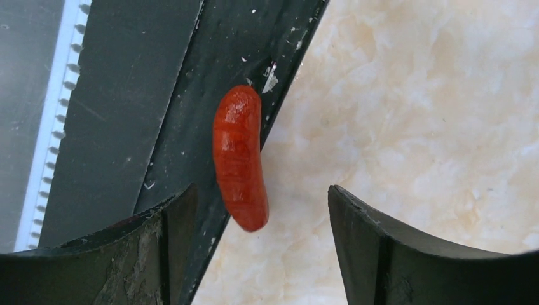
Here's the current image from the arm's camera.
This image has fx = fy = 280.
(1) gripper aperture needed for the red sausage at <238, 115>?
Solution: Approximately 27 millimetres.
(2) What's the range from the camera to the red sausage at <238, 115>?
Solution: 153 millimetres from the camera.
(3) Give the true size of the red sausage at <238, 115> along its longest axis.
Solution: Estimated 89 millimetres.
